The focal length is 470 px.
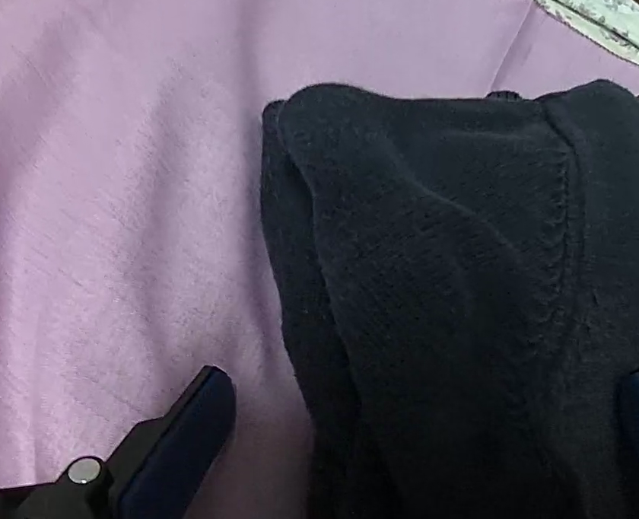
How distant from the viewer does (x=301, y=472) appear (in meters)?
0.11

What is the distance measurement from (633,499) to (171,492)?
9.7 cm

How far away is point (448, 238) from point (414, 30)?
15.8 cm

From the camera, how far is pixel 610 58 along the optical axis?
0.764ft

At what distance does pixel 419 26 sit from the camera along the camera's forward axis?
0.706 ft

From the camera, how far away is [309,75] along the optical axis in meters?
0.18

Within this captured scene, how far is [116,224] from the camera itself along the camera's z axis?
0.13 metres

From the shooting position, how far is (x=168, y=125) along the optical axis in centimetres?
15.1

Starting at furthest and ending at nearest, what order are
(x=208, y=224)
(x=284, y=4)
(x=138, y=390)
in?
(x=284, y=4)
(x=208, y=224)
(x=138, y=390)

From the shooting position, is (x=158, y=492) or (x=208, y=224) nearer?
(x=158, y=492)

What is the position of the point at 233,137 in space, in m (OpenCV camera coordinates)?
(-0.031, -0.041, 0.155)

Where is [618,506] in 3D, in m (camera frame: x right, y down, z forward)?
(0.061, 0.056, 0.076)

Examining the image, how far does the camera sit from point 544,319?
10.0 centimetres

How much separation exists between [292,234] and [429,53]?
0.451 ft

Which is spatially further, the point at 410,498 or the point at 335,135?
the point at 335,135

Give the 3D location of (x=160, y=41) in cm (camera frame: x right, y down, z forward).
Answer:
(-7.0, -8.8, 17.3)

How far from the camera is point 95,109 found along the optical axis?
14.9cm

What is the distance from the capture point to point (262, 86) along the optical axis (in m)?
0.17

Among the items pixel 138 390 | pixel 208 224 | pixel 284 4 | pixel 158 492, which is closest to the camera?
pixel 158 492

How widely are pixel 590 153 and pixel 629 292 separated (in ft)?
0.16

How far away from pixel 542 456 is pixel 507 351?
0.03m

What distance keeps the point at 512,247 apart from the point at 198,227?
3.46 inches

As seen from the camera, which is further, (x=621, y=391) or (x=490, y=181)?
(x=490, y=181)
